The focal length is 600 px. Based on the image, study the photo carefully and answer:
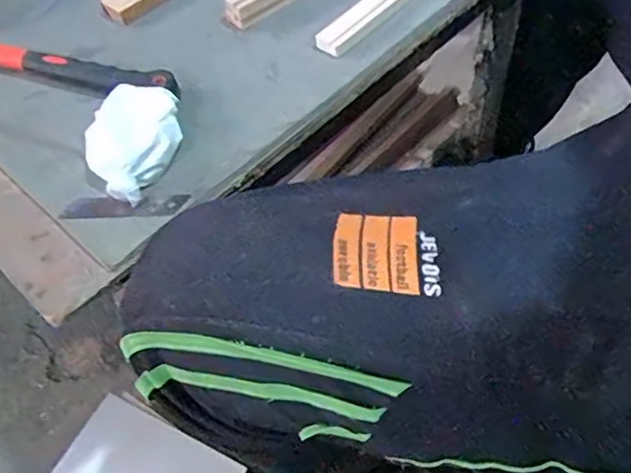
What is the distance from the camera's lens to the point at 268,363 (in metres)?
0.307

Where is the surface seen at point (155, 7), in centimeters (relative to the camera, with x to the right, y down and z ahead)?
(-14.6, -20.9, 54.7)

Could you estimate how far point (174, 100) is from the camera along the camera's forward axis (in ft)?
1.473

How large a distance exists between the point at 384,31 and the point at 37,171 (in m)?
0.295

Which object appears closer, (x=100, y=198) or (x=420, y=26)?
(x=100, y=198)

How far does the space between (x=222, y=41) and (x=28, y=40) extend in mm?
236

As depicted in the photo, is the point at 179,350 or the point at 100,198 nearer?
the point at 179,350

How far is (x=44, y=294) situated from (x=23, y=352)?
603 millimetres

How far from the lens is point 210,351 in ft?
1.045

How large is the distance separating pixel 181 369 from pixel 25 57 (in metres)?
0.323

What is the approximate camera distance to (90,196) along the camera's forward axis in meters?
0.422

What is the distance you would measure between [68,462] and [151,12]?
0.484 m

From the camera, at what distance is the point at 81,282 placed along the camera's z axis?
38.5 centimetres

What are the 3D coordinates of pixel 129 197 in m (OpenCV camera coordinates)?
(-0.127, -0.026, 0.407)

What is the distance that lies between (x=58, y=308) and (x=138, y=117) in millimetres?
146

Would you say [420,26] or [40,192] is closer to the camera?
[40,192]

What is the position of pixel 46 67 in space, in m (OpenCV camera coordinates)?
(-0.225, -0.141, 0.501)

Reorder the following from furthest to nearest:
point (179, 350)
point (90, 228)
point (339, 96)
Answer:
1. point (339, 96)
2. point (90, 228)
3. point (179, 350)

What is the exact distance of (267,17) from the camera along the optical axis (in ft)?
1.701

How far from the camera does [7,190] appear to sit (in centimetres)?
44.7

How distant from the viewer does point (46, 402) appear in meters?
0.861

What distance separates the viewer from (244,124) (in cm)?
44.6

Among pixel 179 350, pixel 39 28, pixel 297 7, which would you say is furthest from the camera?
pixel 39 28
